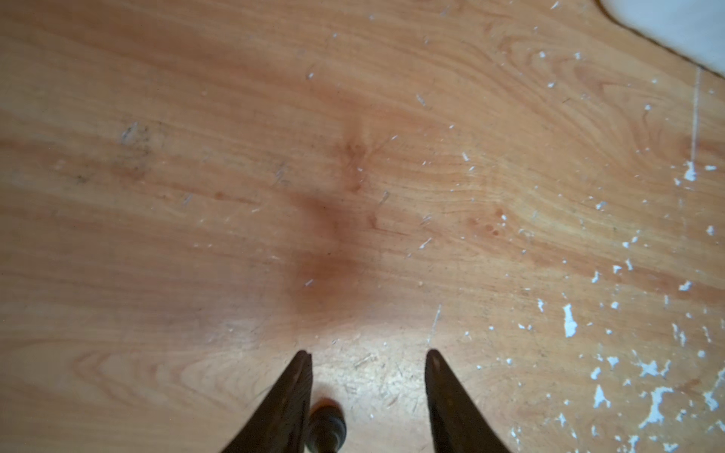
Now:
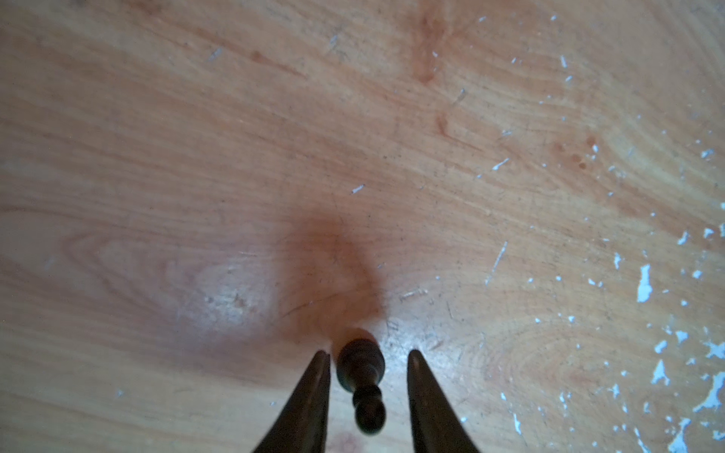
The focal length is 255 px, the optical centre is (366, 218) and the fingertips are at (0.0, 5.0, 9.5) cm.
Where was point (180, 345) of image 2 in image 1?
[170, 434]
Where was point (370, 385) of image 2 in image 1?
[331, 451]
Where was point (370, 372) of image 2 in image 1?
[332, 439]
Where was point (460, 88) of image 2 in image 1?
[383, 191]
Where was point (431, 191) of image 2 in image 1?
[370, 274]
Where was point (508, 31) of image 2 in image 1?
[416, 142]
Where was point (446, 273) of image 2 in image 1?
[392, 338]
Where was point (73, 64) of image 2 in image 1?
[79, 225]
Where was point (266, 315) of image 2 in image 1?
[242, 397]
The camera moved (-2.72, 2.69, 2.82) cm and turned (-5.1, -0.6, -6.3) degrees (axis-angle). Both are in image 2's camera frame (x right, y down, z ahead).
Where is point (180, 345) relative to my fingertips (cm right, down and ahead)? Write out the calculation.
Match in image 1: (170, 434)
Lens distortion: small, but non-square pixels can throw off triangulation
Depth by eye ≈ 9.9 cm
Right of the camera ≈ -7.3 cm
Down from the camera ≈ 4.7 cm
From the fingertips = (right, down, depth) - fingertips = (-7.3, 4.7, 9.9) - (0.0, 5.0, 9.5) = (-7.3, -0.3, 0.4) cm
Is that point where the fingertips would close? no
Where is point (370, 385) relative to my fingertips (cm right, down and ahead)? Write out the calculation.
Match in image 1: (331, 451)
Lens distortion: small
Corrected for the turn = (331, 451) rotated by (5.1, 0.6, 6.3) degrees = (314, 408)
Disparity in x = 314 - 370 = -56 px
Pixels from centre = 314 - 366 = -52 px
Depth = (focal length · move right - pixels from centre · move ahead) / disparity = (255 · (-2.72) - (-52) · 2.82) / (-56) = (-693.6 - (-146.64)) / (-56) = -546.96 / (-56) = 9.8 cm
Right of the camera ≈ 0.2 cm
Down from the camera ≈ 6.0 cm
From the fingertips = (right, down, depth) - fingertips = (0.2, 6.0, 9.8) - (0.0, 5.0, 9.5) = (0.2, 1.0, 0.3) cm
Is that point where the fingertips would close? yes
